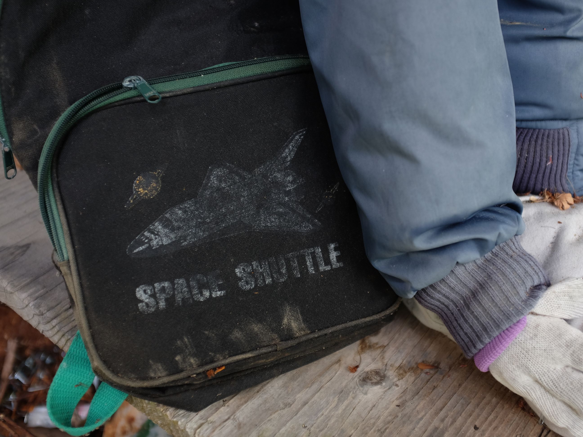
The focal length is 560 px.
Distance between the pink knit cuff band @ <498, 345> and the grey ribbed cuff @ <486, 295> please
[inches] 1.7 inches.
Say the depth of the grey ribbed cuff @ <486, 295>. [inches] 18.4 inches.
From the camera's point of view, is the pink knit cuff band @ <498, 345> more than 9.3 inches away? Yes.
